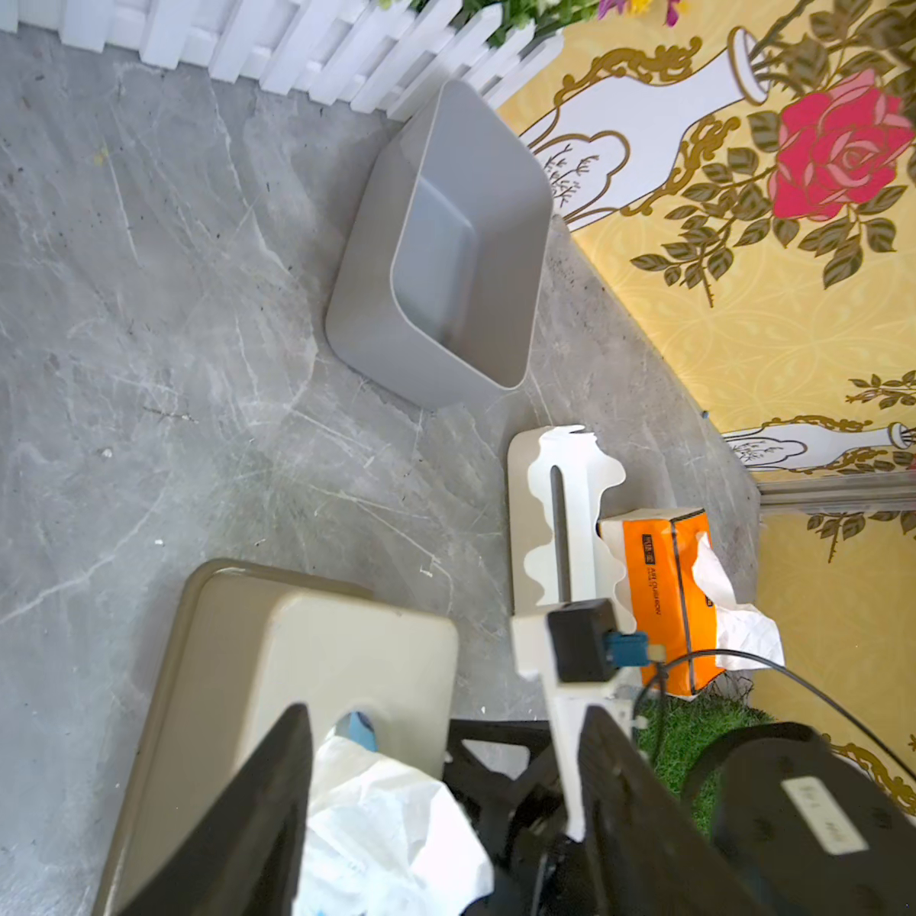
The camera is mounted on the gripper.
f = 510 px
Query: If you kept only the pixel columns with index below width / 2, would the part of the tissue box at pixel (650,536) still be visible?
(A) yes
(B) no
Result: B
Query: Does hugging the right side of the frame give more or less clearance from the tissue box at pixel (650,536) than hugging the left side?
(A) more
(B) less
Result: B
